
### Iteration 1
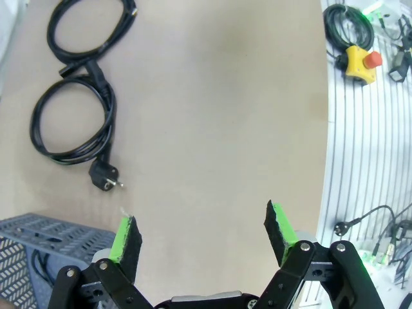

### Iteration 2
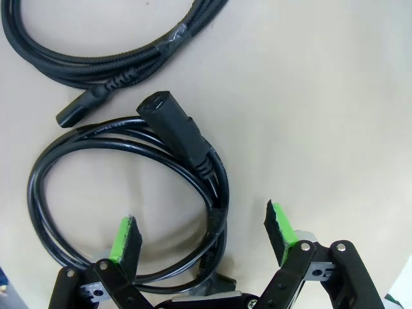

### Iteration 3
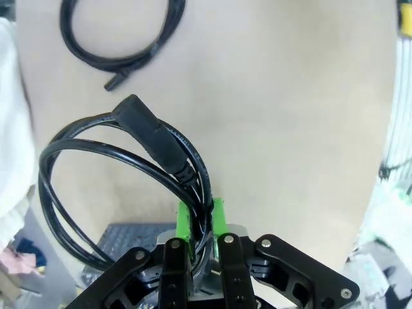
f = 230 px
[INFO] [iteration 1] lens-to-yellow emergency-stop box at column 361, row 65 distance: 17.2 inches
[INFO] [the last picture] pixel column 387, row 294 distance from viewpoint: 50.1 inches
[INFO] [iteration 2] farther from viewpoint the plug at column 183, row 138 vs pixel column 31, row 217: pixel column 31, row 217
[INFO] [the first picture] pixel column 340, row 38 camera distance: 18.5 inches
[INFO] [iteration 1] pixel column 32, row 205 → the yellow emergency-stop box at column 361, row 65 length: 29.1 inches
